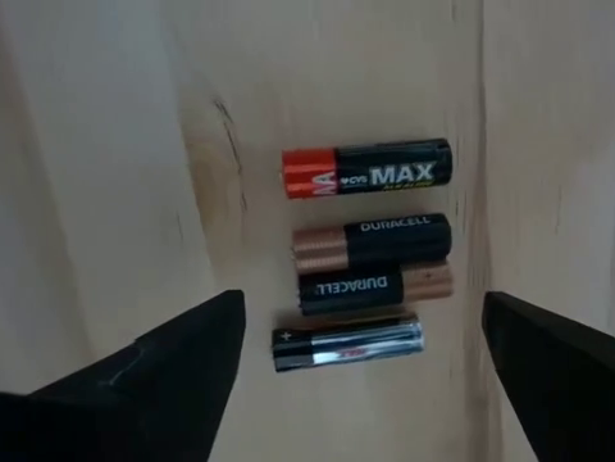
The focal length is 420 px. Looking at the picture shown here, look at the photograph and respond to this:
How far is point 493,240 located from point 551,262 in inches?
0.94

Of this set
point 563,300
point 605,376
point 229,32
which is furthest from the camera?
point 563,300

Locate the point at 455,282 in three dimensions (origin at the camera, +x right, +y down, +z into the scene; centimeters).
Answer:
(5.2, 1.8, 14.2)

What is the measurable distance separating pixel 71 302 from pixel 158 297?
0.03m

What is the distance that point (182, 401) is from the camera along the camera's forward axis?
0.07 m

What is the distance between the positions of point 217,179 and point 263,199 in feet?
0.05

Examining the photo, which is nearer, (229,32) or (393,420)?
(229,32)

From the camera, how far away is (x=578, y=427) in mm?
69

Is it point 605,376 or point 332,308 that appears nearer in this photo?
point 605,376

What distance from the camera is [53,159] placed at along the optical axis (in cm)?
12.7

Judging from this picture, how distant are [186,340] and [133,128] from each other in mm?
78

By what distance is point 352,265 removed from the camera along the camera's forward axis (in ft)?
0.42

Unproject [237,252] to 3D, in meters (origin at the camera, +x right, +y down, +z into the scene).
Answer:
(-0.023, 0.007, 0.136)

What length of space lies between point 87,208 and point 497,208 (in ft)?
0.43

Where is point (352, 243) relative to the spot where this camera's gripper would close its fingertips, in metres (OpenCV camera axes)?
(-0.002, -0.016, 0.018)

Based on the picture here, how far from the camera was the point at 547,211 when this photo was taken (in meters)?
0.14

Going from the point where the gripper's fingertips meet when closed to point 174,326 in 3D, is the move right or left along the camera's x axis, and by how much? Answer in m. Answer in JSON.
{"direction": "left", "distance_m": 0.041}

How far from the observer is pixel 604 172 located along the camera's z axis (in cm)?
13.3

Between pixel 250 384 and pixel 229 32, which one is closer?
pixel 229 32

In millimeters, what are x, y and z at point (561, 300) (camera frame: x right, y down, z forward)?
(93, 25, 146)

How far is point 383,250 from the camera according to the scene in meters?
0.13

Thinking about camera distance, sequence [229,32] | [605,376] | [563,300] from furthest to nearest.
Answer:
[563,300], [229,32], [605,376]

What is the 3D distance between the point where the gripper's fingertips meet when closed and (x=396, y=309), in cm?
4.0

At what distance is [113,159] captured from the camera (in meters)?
0.13

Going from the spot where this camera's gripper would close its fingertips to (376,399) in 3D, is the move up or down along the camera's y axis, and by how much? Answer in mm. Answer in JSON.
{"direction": "down", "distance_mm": 44}

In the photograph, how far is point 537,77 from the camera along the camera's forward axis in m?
0.12

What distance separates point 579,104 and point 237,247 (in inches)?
4.66
